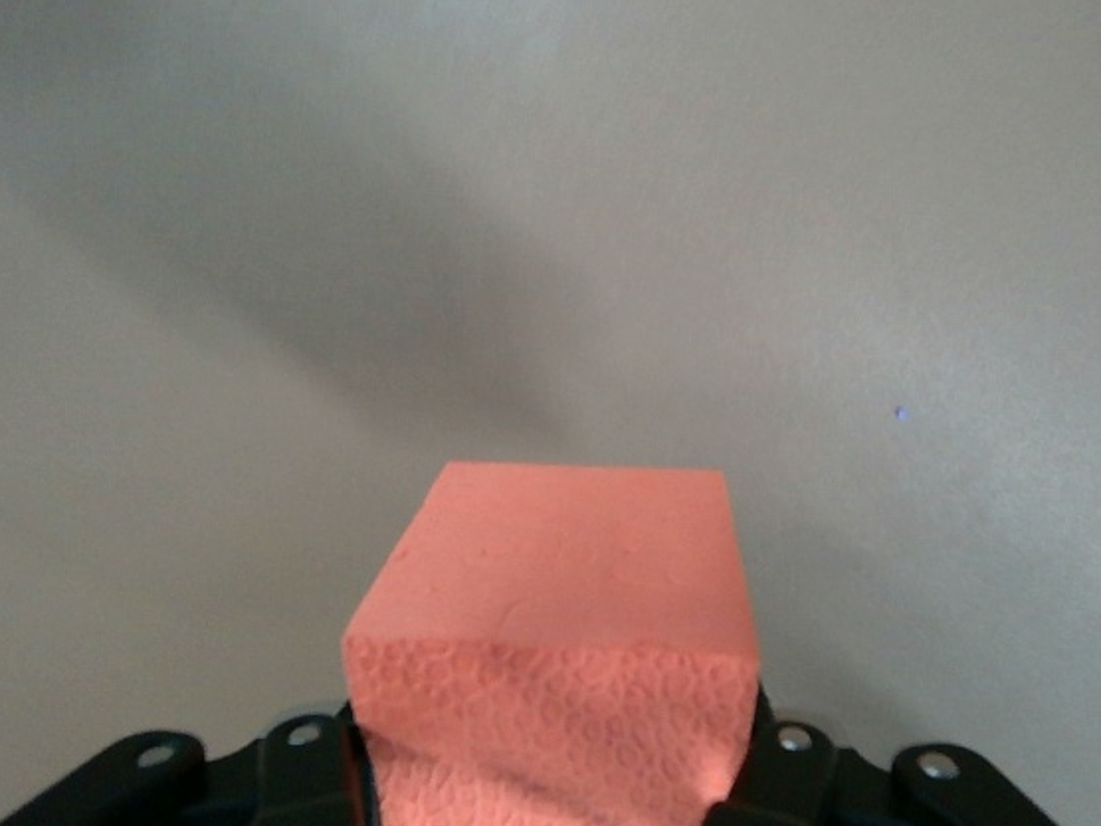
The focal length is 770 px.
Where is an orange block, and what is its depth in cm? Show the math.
Pixel: (549, 646)
Opposite edges: (345, 664), (757, 664)
Span in the image = 757 - 345 = 412 px
Actual span: about 5.9 cm
Depth = focal length * actual span / span in the image = 770 * 5.9 / 412 = 11.0 cm
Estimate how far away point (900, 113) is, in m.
0.258
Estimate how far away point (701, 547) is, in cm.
13.4
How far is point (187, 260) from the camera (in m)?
0.280
